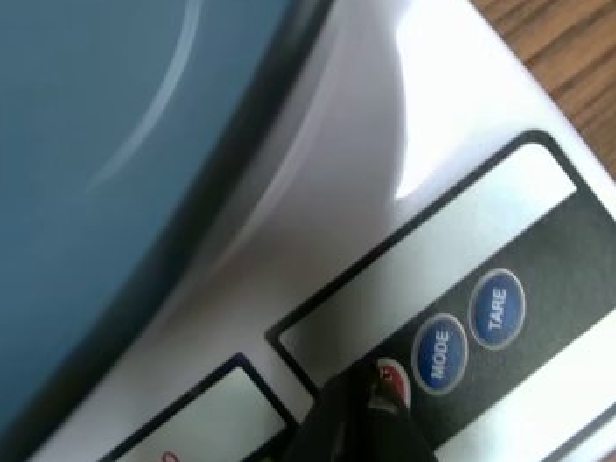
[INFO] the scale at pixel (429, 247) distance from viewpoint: 4 in
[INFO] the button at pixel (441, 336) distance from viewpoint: 4 in
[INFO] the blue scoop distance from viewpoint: 5 in
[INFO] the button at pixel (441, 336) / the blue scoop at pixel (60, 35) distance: 4 in
